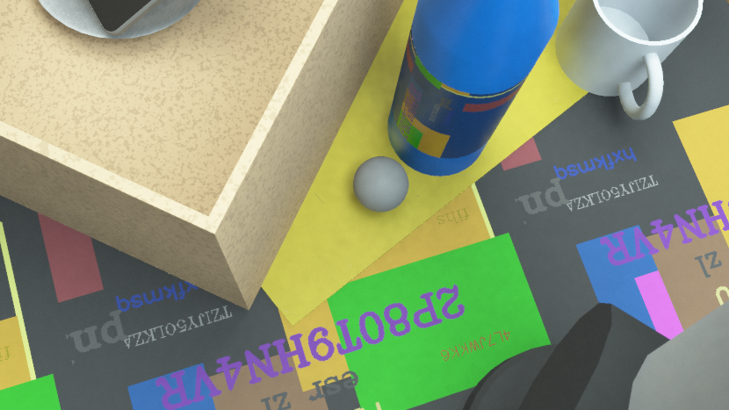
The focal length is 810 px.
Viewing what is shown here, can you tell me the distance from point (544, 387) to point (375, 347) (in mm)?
166

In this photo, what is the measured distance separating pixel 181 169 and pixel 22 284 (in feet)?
0.44

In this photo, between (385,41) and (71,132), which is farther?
(385,41)

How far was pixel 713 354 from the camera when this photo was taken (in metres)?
0.30

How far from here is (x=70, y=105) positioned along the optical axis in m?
0.60

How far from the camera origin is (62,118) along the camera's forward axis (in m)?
0.59

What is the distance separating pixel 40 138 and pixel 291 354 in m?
0.24

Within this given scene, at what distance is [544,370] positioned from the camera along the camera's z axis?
450 mm

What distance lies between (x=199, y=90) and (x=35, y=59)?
0.12 metres

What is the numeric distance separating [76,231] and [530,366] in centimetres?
32.8

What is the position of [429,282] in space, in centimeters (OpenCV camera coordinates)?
(4.7, 5.6, 58.5)

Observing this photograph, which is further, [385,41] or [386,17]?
[385,41]

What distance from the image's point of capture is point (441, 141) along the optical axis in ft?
1.77

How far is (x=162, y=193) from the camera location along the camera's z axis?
1.918 ft

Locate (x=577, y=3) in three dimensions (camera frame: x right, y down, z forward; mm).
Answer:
(156, -147, 592)

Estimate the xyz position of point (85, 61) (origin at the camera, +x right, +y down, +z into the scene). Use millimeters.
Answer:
(-208, -107, 609)

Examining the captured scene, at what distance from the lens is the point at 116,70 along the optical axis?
0.61 m

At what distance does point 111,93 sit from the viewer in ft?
1.98

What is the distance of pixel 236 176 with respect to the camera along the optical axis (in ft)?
1.20

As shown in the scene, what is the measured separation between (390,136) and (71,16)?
0.25m
